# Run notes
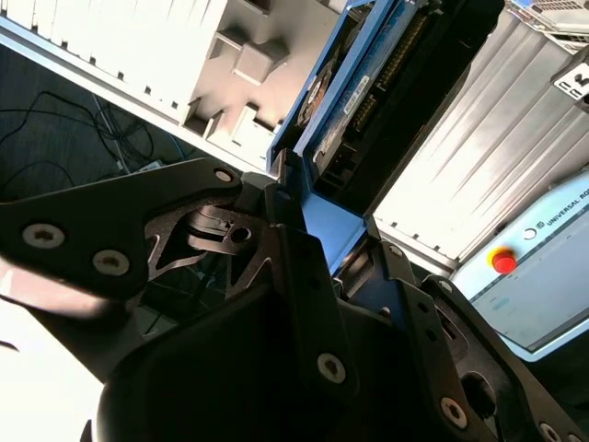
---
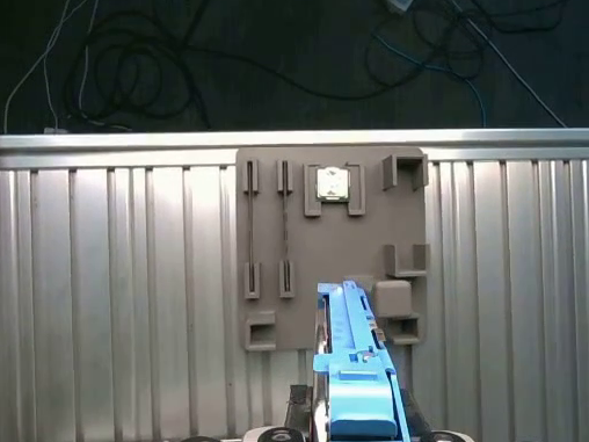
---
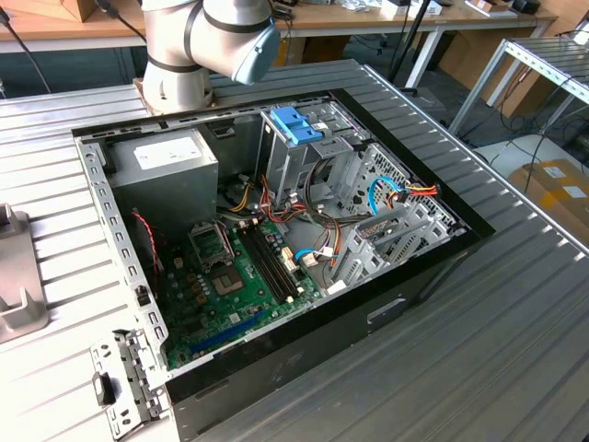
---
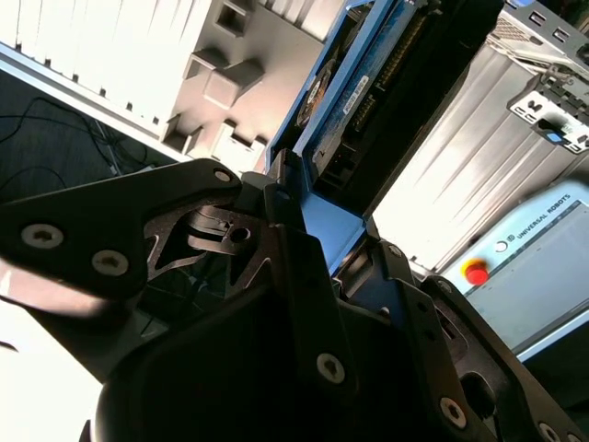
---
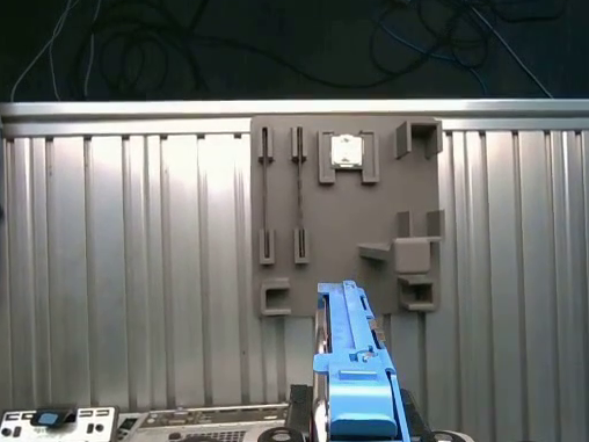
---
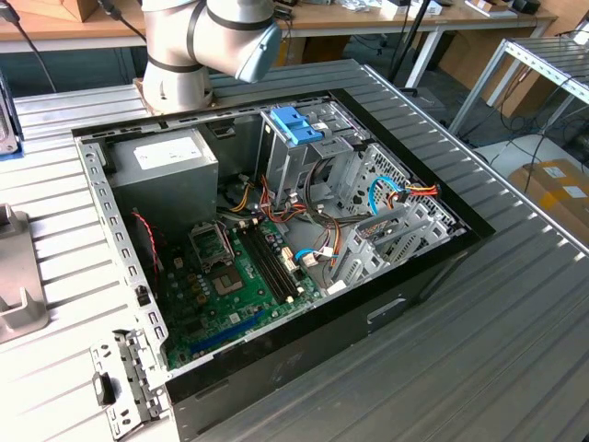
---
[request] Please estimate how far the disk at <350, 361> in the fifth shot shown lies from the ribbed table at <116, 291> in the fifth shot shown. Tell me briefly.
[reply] Straight line: 419 millimetres.
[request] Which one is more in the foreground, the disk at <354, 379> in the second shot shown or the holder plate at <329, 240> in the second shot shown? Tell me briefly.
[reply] The disk, it seems.
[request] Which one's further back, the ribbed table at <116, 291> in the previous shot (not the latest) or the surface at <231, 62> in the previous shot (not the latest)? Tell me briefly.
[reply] The surface at <231, 62> in the previous shot (not the latest), I'd say.
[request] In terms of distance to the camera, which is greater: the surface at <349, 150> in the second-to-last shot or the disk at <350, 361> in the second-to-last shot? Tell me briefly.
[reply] The surface at <349, 150> in the second-to-last shot lies farther out.
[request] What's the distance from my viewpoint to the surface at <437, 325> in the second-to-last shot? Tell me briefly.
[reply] Estimated at 508 millimetres.
